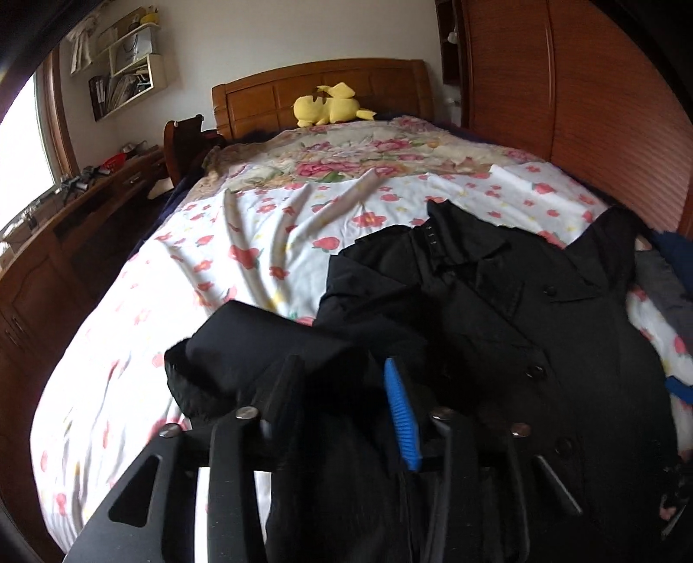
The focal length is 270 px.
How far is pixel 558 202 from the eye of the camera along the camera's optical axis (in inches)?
16.52

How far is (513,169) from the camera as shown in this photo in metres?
0.517

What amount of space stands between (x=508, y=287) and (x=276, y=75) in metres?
1.820

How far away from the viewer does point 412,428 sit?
0.073 m

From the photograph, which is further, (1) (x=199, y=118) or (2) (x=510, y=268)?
(1) (x=199, y=118)

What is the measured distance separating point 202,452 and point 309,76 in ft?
6.177

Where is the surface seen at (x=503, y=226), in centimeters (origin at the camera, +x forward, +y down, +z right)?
(32.9, -9.2, 21.9)

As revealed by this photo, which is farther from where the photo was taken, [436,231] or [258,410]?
[436,231]

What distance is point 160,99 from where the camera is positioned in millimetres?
1190

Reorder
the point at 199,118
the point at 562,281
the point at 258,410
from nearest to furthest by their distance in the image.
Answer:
the point at 258,410 → the point at 562,281 → the point at 199,118

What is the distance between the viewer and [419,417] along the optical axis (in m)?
0.076

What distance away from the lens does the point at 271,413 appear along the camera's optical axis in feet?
0.260

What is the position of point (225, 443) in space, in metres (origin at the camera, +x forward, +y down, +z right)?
(0.062, 0.041, -0.033)

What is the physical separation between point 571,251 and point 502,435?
336 mm

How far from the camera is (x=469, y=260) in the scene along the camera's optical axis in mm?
281

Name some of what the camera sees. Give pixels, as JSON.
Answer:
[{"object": "sleeve", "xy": [260, 347]}]

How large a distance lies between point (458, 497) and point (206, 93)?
2089 mm

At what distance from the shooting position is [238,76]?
4.140 ft
